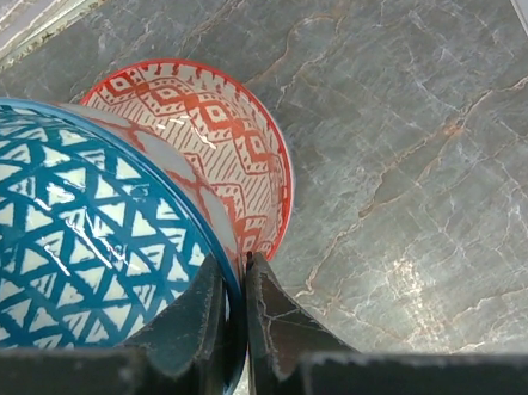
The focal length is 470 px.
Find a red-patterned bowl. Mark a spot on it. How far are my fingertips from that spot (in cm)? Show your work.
Where the fingertips would meet: at (236, 267), depth: about 14.9 cm
Red-patterned bowl: at (196, 106), depth: about 21.2 cm
Ahead = object depth - fingertip depth = 21.2 - 14.9 = 6.3 cm
Right of the fingertips: about -1.9 cm
Down from the fingertips: about -6.6 cm
Straight-line distance = sqrt(ahead^2 + right^2 + down^2) = sqrt(6.3^2 + (-1.9)^2 + (-6.6)^2) = 9.3 cm
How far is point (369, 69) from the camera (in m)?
0.26
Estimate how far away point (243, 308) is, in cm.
9.8
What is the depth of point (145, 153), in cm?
11.1
